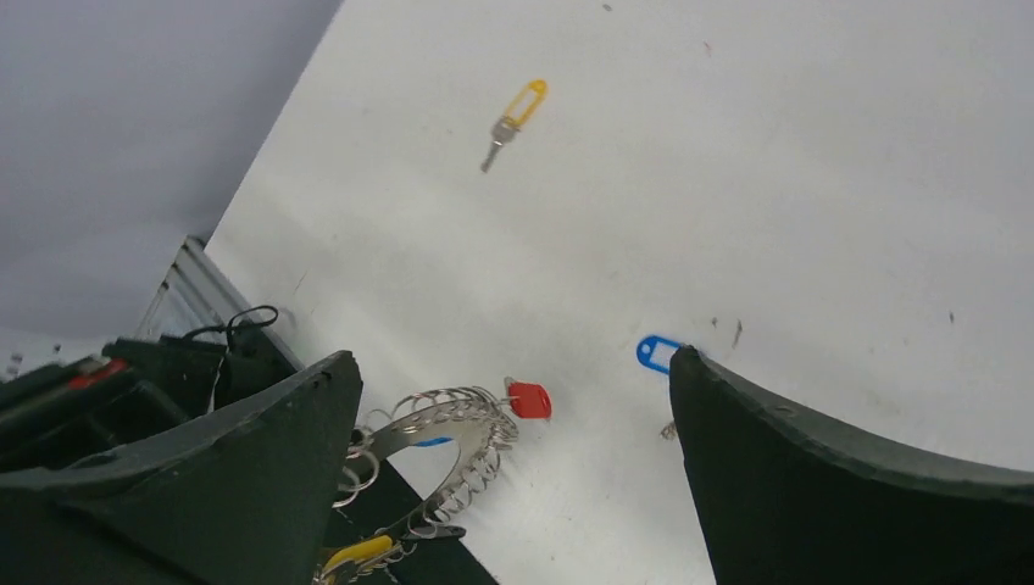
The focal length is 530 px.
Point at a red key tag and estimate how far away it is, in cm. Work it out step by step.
Pixel: (529, 396)
Opposite edges: (509, 398), (549, 398)
Span in the image = 549 - 509 = 40 px
True span ≈ 3.0 cm
Depth = focal length · true span / span in the image = 530 · 3.0 / 40 = 39.8 cm
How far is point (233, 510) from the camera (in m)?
0.08
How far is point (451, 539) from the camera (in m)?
0.39
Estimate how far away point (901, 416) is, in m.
0.28
